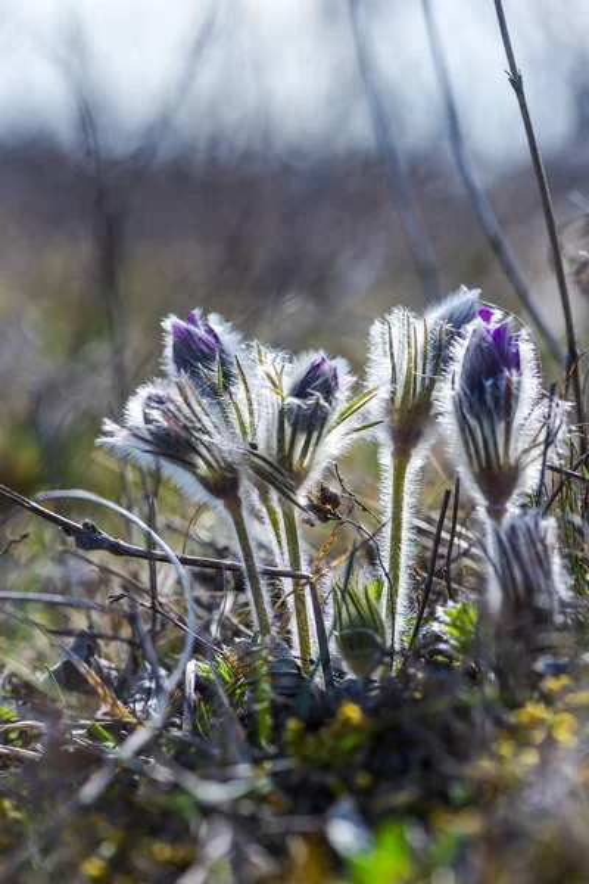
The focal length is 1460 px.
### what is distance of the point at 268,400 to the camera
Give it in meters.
~0.425 meters

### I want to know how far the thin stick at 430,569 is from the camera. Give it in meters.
~0.430 meters

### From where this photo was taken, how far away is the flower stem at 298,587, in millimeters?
~431 millimeters

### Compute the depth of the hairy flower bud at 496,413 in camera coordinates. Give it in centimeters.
~40.1 centimeters

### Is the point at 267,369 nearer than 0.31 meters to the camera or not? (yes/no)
No

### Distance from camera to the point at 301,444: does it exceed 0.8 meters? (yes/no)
No

